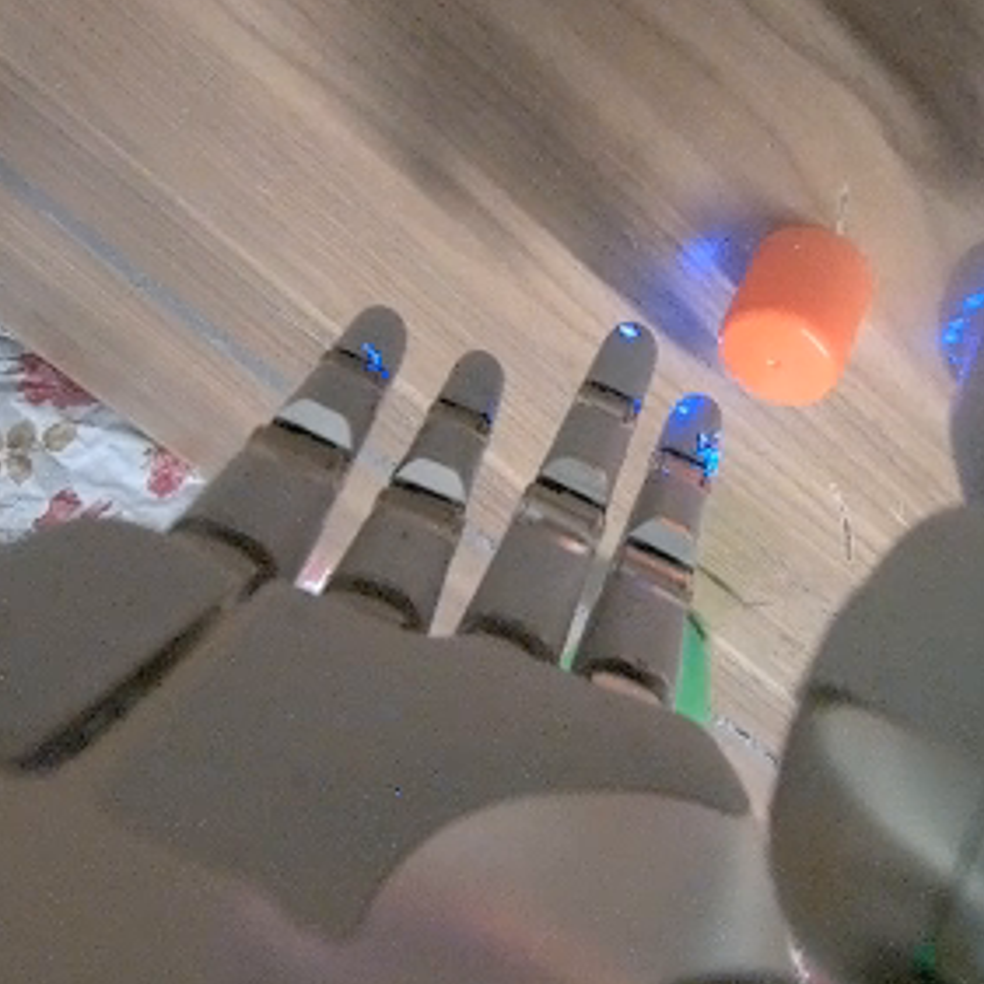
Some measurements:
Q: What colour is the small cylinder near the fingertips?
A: Bright orange
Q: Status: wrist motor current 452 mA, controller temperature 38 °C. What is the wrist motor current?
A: 452 mA
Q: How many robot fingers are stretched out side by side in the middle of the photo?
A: There are four fingers stretched out side by side.
Q: How wide is the orange cap located at 789,309 from the gripper's point of view?
A: 2.5 cm
Q: Which is nearer to the camera, would you say: the orange cap located at 789,309 or the wooden table located at 330,43?
A: the orange cap
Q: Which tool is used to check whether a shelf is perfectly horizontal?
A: A spirit level
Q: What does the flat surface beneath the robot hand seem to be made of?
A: It seems to be made of wood, or something with a wood-grain finish.
